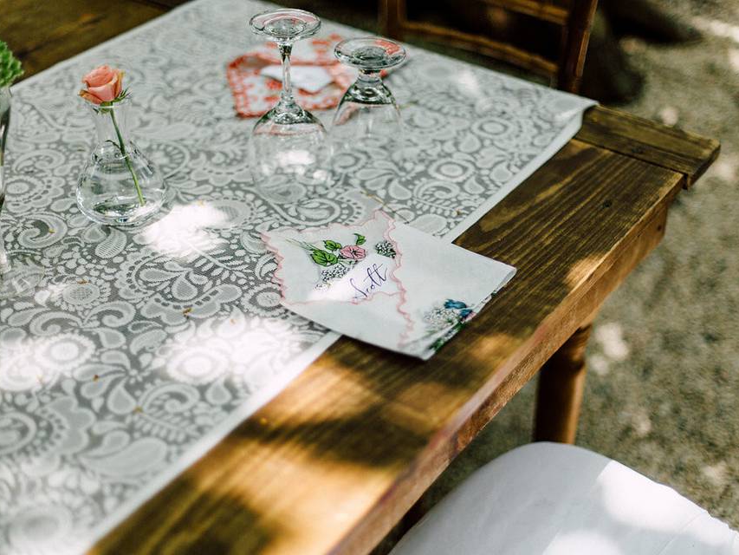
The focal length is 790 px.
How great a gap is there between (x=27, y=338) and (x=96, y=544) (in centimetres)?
29

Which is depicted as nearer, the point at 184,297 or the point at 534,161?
the point at 184,297

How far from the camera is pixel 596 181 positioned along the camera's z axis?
3.69 feet

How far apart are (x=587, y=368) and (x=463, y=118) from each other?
3.05 ft

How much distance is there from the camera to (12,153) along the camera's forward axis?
3.91 feet

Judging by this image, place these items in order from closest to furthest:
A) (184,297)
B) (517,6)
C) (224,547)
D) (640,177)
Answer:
1. (224,547)
2. (184,297)
3. (640,177)
4. (517,6)

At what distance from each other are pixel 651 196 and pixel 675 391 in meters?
0.95

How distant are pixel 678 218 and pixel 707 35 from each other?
125cm

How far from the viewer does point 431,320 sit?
892mm

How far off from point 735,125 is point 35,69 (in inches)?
91.5

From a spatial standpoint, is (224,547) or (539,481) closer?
(224,547)

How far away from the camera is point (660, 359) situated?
1968 millimetres

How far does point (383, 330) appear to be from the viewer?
881 mm

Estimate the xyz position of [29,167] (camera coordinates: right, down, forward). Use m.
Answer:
(-0.50, -0.16, 1.16)

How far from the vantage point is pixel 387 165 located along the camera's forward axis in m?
1.16

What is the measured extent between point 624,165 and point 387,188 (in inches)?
13.9

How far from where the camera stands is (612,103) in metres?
2.92

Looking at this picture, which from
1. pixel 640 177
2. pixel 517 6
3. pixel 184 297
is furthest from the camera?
pixel 517 6

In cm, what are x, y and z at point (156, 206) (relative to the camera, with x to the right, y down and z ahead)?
(-29, -9, 107)

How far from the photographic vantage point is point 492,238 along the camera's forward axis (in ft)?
3.36

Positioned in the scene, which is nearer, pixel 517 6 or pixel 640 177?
pixel 640 177

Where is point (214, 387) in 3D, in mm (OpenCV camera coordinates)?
(-162, 115, 831)

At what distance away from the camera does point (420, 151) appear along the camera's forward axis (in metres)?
1.19
